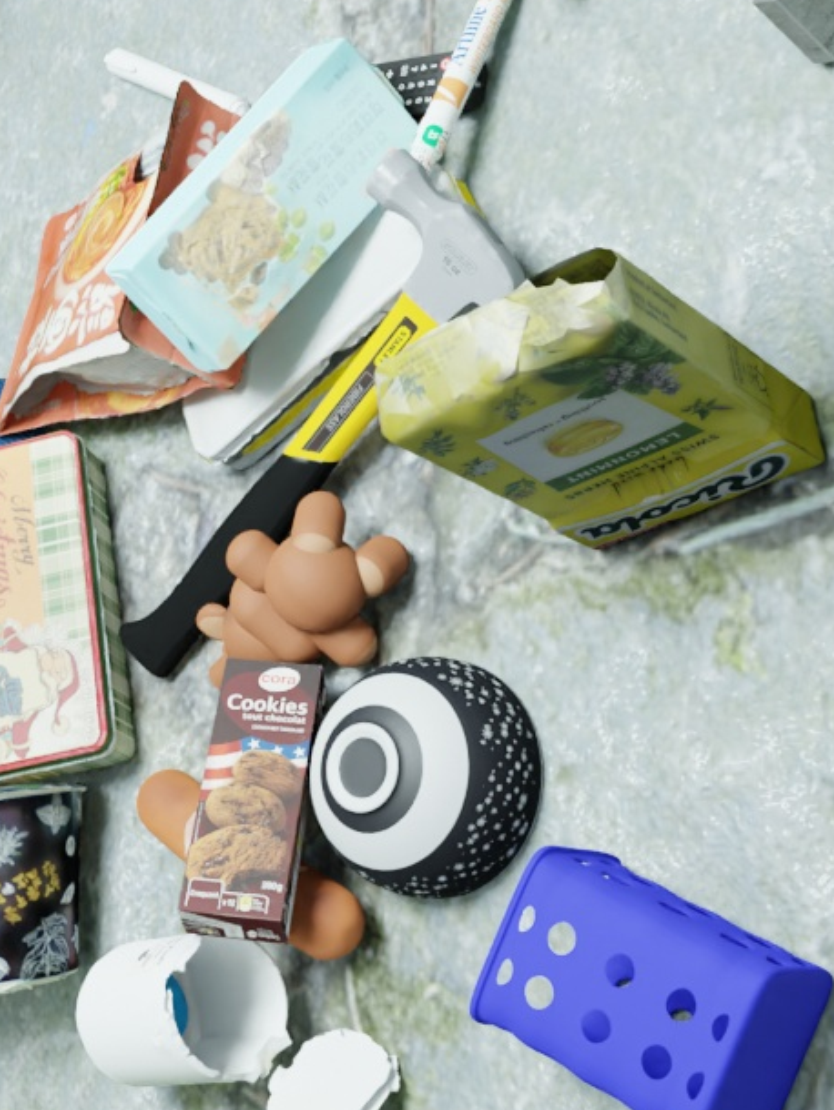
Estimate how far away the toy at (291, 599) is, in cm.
88.6
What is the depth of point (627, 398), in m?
0.684
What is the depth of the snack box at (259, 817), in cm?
84.7
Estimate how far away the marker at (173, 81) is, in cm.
103.5
